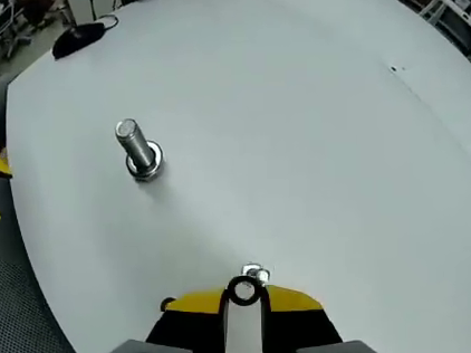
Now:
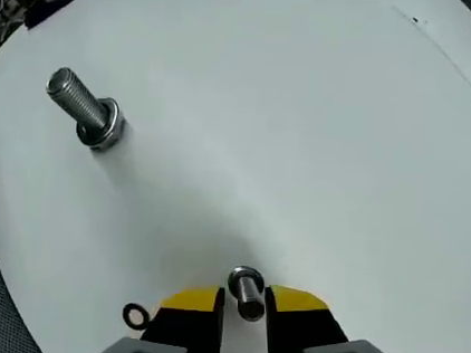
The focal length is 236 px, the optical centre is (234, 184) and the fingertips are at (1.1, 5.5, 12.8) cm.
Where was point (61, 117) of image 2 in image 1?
[104, 147]
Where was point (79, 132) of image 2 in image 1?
[128, 165]
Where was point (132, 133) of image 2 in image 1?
[170, 169]
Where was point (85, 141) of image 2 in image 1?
[133, 173]
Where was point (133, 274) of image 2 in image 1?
[165, 280]
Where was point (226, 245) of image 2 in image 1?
[238, 258]
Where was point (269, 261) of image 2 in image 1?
[271, 266]
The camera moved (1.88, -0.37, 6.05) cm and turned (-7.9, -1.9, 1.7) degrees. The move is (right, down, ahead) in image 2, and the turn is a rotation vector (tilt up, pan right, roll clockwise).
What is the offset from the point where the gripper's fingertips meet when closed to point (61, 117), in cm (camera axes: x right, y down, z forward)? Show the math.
Same point in image 1: (104, 147)
Lens distortion: too large to triangulate
Depth ≈ 16.4 cm
Right of the camera ≈ -15.6 cm
Down from the camera ≈ -6.0 cm
Offset = (right, down, depth) - fingertips = (-15.6, -6.0, 16.4) - (1.1, 5.5, 12.8) = (-16.7, -11.5, 3.6) cm
Would closing now pinch that exact spot? no
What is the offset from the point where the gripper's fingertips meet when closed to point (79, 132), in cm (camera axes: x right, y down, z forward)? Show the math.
Same point in image 1: (128, 165)
Lens distortion: too large to triangulate
Depth ≈ 14.0 cm
Right of the camera ≈ -11.2 cm
Down from the camera ≈ -3.7 cm
Offset = (right, down, depth) - fingertips = (-11.2, -3.7, 14.0) - (1.1, 5.5, 12.8) = (-12.3, -9.2, 1.2) cm
Would closing now pinch that exact spot? no
